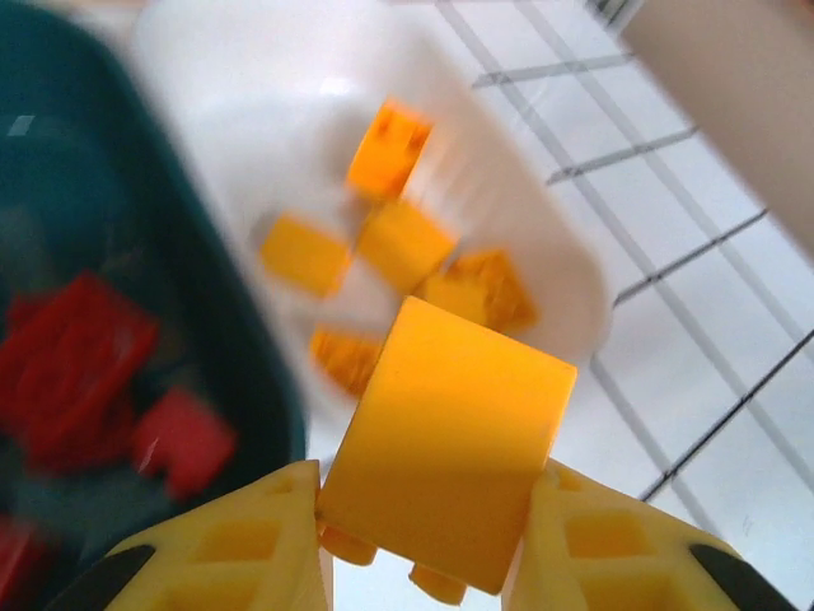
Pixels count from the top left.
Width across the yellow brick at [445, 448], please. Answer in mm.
around 29 millimeters
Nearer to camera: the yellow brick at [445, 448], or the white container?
the yellow brick
